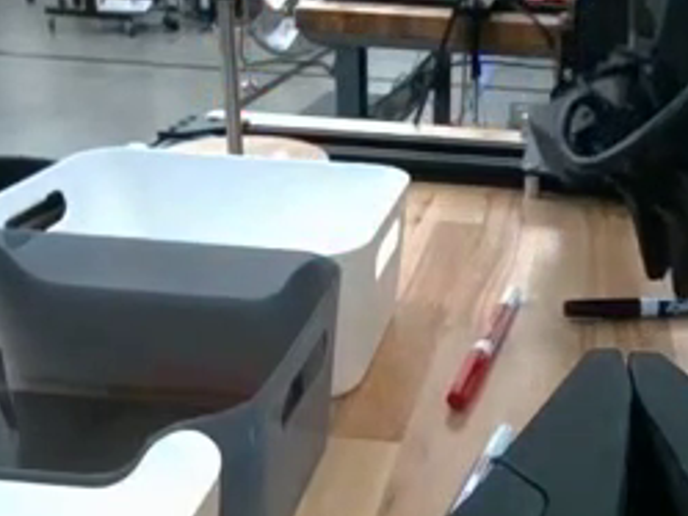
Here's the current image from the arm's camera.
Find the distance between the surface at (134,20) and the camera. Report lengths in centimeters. 559.5 cm
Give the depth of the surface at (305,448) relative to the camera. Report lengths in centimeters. 38.2 cm
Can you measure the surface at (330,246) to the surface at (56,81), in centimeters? 424.7 cm
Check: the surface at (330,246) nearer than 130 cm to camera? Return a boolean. true
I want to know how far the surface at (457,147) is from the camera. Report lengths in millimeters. 813 mm
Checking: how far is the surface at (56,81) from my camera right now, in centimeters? 452.8 cm
